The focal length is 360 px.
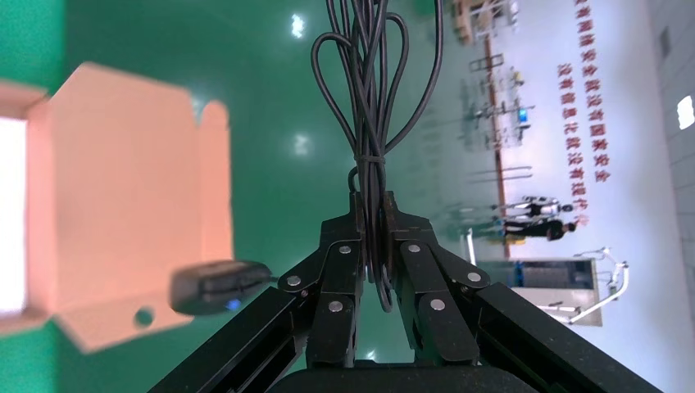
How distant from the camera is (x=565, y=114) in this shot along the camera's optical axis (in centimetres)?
512.3

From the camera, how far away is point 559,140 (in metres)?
5.110

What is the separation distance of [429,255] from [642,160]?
6.107 meters

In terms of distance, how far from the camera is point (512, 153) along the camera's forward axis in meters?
5.321

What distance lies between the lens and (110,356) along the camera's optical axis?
0.448 m

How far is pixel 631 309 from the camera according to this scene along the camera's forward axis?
181.45 inches

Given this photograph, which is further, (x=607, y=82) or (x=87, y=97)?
(x=607, y=82)

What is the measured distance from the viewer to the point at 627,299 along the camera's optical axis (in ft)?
15.232

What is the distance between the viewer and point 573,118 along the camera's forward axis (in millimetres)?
5083

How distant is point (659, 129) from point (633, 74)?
2.748 feet

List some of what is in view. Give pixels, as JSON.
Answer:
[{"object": "cord", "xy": [373, 91]}]

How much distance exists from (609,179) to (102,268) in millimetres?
5899

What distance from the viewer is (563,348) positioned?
2.98 inches

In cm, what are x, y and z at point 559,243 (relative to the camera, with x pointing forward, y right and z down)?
(494.7, 291.7, 60.1)

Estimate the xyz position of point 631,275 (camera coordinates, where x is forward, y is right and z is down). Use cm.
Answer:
(465.4, 370.4, 98.8)

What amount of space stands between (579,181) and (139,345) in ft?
18.775
